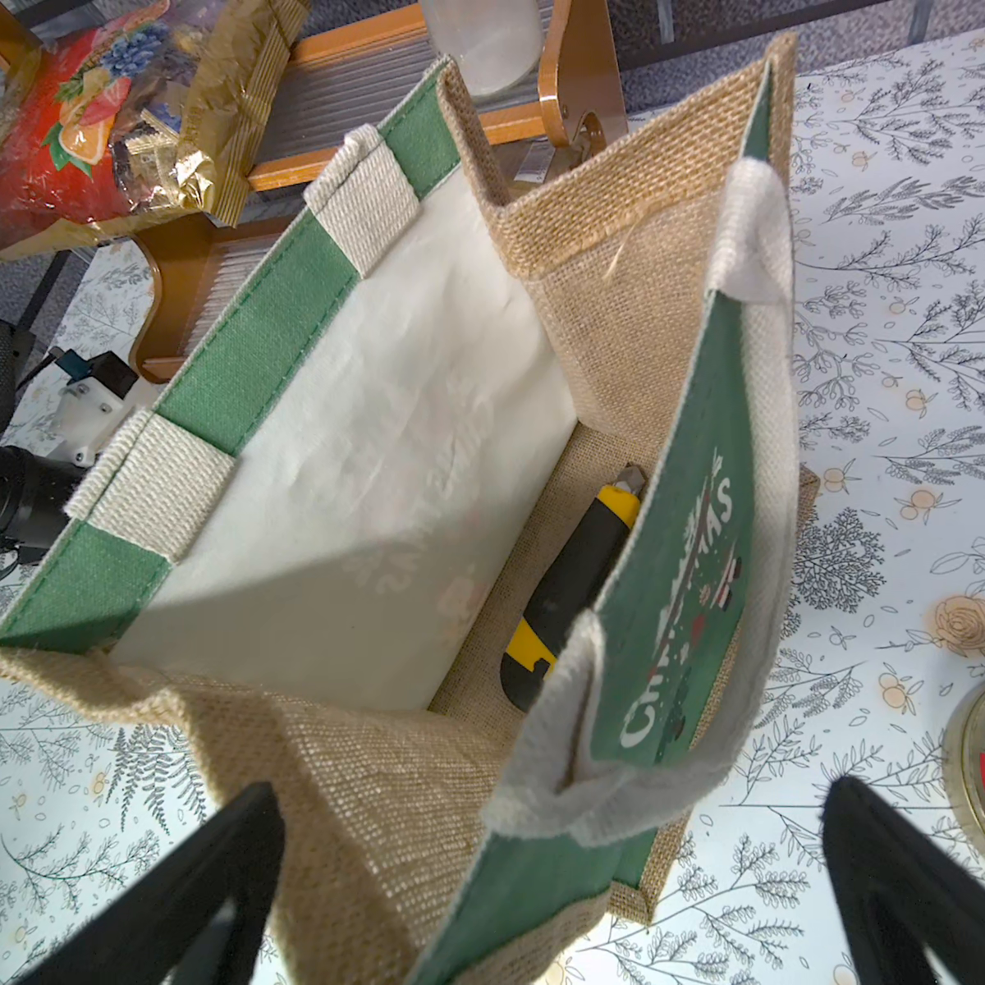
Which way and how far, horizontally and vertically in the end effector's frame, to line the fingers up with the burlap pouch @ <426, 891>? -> left 2.9 cm / down 5.0 cm
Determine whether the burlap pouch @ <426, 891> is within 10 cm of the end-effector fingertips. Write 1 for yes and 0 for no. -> 1
